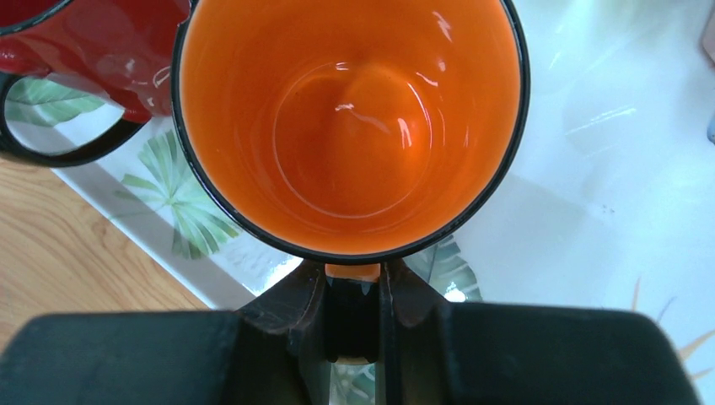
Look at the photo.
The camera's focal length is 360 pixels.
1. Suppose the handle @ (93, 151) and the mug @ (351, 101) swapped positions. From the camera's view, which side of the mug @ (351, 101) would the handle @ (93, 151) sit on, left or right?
Right
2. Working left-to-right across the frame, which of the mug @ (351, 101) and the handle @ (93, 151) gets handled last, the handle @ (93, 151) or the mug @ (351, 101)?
The mug
